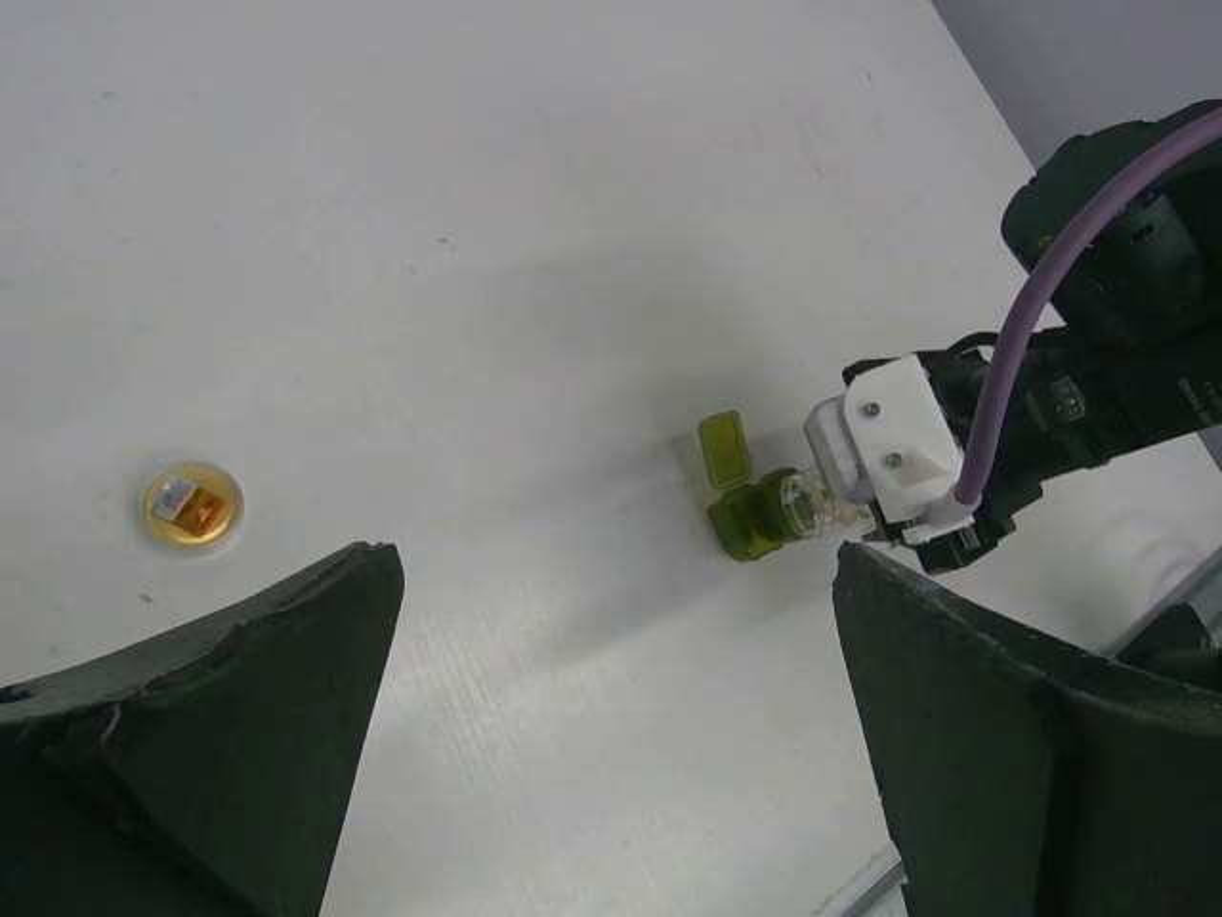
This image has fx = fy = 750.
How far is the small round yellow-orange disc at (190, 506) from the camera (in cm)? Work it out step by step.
True span: about 3.7 cm
Edges: (185, 545), (197, 463)
Span in pixels = sqrt((197 - 185)^2 + (545 - 463)^2) = 83 px
Depth = focal length * true span / span in pixels = 750 * 3.7 / 83 = 33.4 cm
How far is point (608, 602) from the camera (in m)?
0.39
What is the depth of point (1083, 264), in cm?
24.7
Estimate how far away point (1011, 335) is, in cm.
19.5
